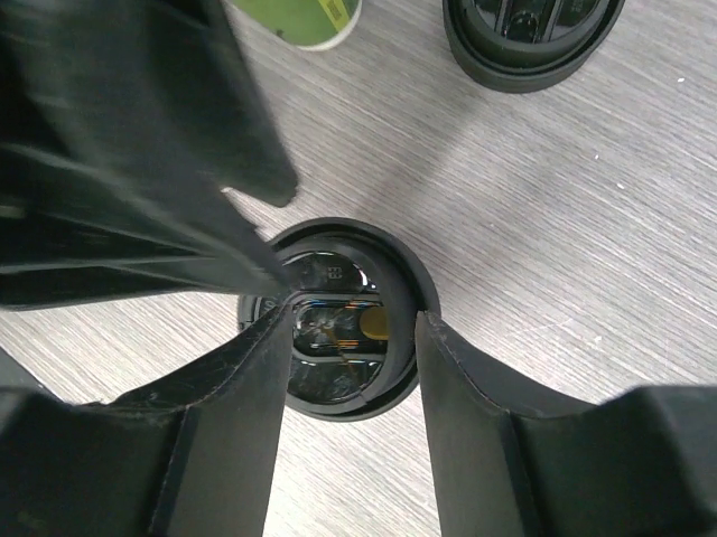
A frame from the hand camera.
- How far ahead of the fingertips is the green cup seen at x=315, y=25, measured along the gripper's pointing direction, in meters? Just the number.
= 0.186
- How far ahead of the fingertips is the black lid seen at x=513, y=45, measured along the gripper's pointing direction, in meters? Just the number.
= 0.136
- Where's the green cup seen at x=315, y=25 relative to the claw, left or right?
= left
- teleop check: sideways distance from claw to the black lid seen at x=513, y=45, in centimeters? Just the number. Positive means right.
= 7.6
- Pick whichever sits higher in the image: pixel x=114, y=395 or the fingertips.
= the fingertips
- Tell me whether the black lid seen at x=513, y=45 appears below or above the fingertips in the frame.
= above
